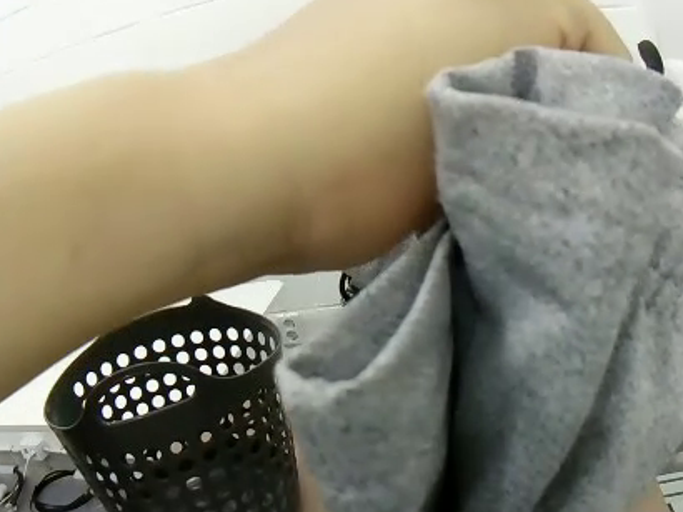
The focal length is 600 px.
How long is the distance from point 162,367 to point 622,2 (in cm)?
143.4

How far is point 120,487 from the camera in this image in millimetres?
456

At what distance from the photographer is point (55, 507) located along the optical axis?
1.782 m

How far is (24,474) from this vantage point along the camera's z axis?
77.86 inches

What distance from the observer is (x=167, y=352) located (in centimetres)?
66.3

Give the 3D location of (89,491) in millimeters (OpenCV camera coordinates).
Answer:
(-879, 778, 1826)

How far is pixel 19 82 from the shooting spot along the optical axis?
5.474 ft

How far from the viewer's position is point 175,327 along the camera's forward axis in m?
0.665

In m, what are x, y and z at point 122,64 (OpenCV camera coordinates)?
(-0.641, -0.560, 1.619)

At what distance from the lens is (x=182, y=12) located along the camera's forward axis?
1.556 metres

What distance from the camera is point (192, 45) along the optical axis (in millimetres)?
1580

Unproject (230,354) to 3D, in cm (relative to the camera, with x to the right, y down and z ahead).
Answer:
(-12.5, 10.8, 66.1)

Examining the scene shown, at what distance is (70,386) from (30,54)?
4.863 feet

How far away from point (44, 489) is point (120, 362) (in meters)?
1.651

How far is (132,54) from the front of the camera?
1.606 metres
